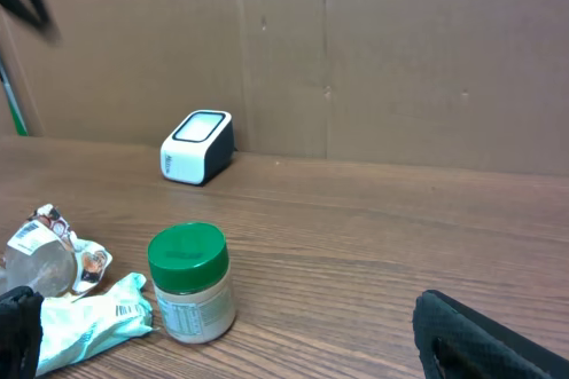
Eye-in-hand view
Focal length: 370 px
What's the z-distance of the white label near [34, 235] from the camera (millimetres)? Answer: About 409 millimetres.
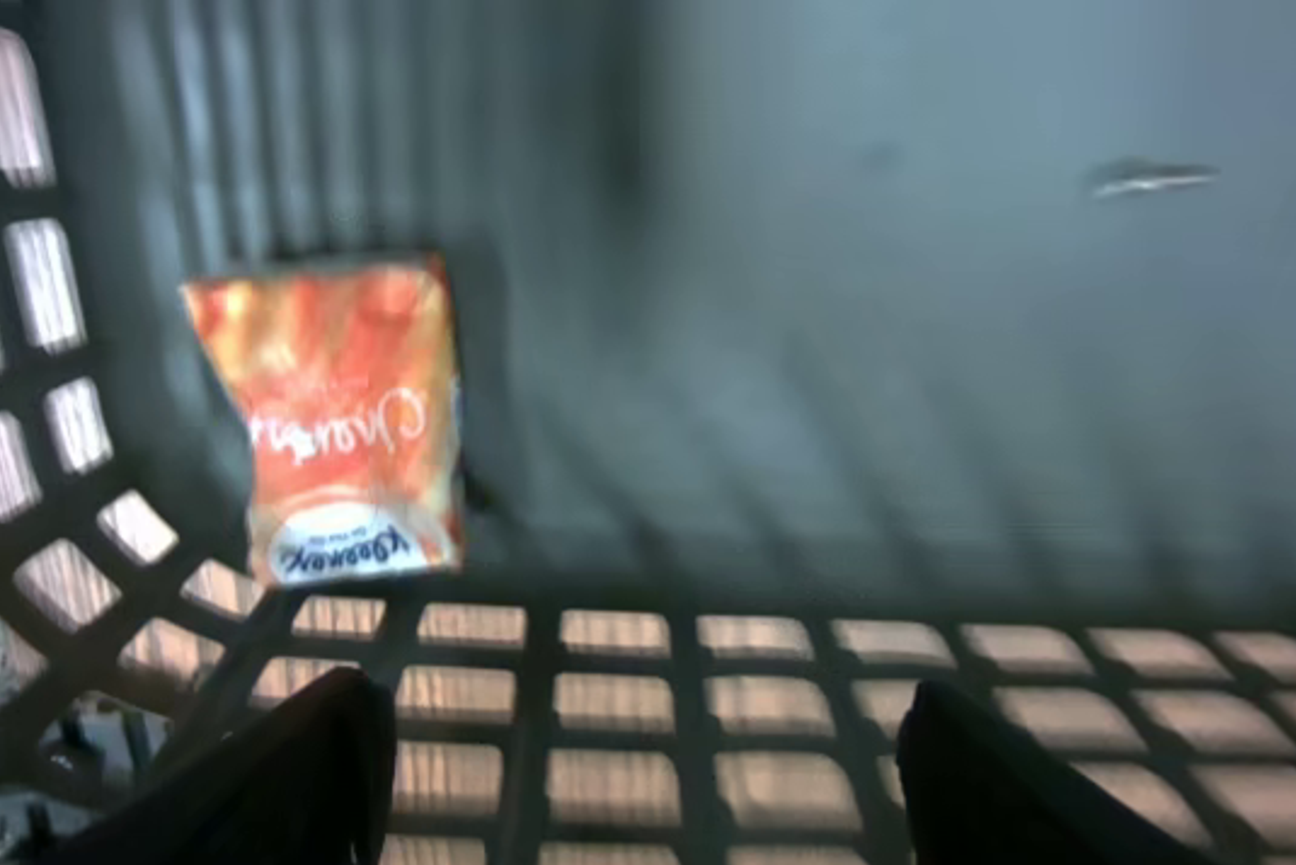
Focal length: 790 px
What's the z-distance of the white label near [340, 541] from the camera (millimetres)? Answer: About 195 millimetres.
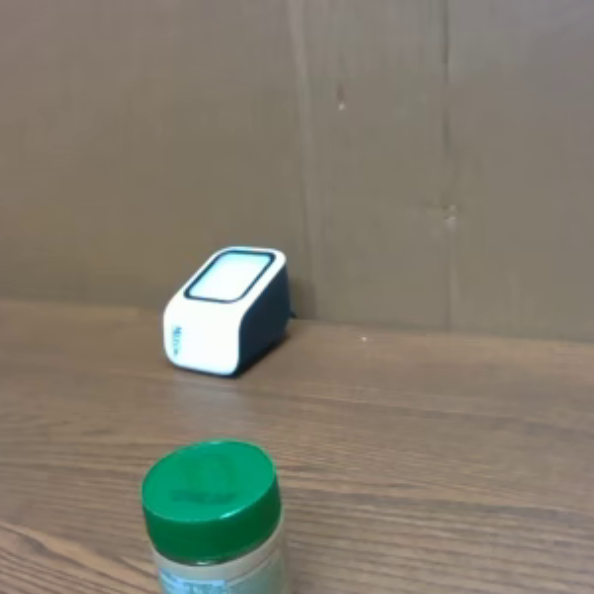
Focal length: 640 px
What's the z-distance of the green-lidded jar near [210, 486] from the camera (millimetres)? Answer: About 304 millimetres.
